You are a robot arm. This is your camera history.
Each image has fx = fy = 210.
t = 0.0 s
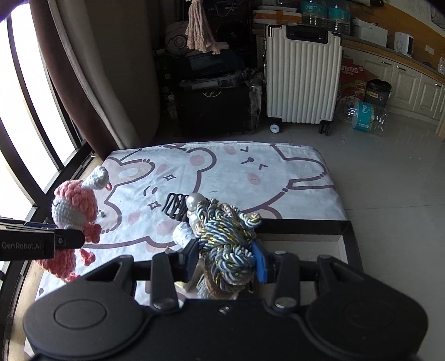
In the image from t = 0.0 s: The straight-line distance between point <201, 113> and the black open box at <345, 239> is 0.80 meters.
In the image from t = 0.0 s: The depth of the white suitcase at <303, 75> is 0.78 meters.
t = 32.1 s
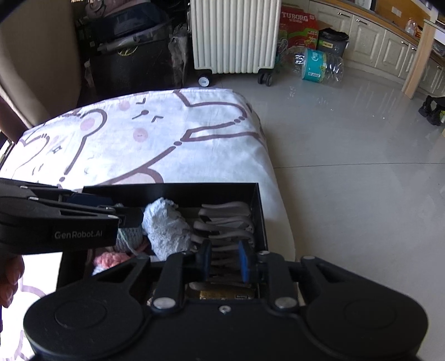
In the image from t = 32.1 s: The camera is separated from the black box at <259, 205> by 0.19 meters.
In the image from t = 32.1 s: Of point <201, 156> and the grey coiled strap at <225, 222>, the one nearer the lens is the grey coiled strap at <225, 222>.
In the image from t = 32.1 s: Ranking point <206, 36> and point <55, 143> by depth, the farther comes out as point <206, 36>.
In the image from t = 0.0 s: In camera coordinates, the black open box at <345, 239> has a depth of 0.33 meters.
